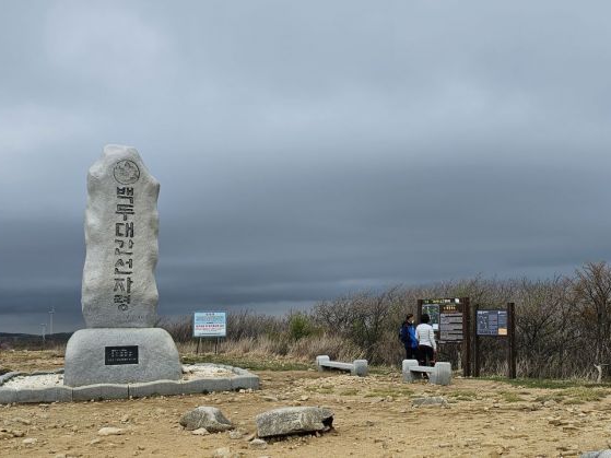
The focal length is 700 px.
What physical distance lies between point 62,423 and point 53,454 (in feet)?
6.99

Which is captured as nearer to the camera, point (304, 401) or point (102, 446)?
point (102, 446)

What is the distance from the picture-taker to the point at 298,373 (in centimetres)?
1689

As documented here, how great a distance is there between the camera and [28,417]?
9865 mm

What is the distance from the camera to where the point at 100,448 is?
7563 millimetres

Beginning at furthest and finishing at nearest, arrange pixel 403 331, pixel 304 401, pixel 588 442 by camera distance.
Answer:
1. pixel 403 331
2. pixel 304 401
3. pixel 588 442

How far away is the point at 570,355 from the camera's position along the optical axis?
69.1 ft

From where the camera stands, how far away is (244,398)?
11.8m

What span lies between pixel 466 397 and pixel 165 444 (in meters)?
5.34

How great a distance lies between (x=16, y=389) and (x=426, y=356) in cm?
861

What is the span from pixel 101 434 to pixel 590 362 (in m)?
15.9

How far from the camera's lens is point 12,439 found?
26.8 ft

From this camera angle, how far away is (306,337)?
2591 centimetres

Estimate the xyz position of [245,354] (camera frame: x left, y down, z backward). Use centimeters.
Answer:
(199, 416, -2319)

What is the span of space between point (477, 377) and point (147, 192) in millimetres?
8008

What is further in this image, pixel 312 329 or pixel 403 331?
pixel 312 329

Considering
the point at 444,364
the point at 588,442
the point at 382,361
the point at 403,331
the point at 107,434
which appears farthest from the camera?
the point at 382,361

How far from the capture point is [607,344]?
1927 cm

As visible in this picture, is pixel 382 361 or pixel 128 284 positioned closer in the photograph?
pixel 128 284

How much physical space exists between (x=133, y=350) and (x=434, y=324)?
24.3 ft

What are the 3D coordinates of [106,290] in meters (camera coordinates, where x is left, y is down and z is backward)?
(3.65, 1.12, -12.77)

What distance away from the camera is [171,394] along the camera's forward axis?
12.4m

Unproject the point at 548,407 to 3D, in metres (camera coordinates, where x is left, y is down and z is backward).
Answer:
(-3.36, 2.47, -9.81)
